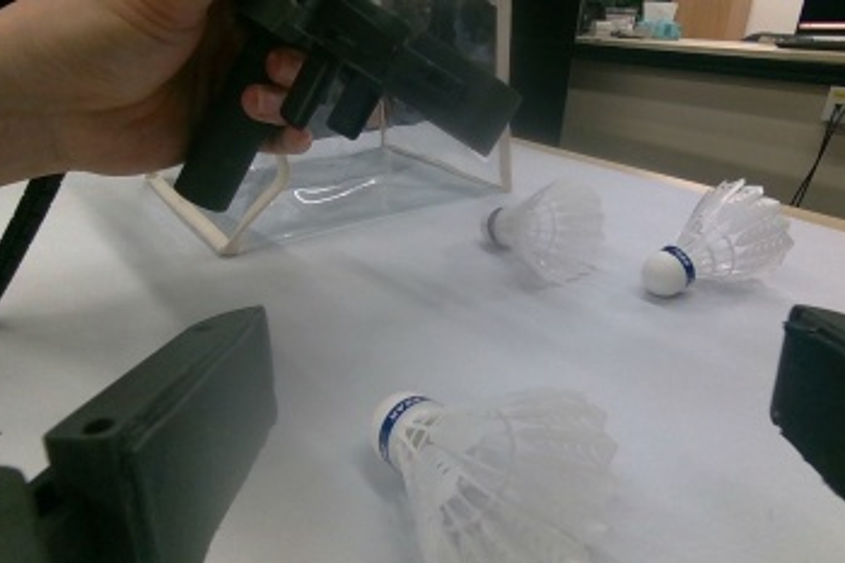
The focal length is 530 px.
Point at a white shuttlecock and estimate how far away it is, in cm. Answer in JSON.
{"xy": [732, 245], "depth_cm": 29.0}
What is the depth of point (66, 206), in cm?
40.5
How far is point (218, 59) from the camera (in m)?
0.217
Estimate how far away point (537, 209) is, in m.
0.314
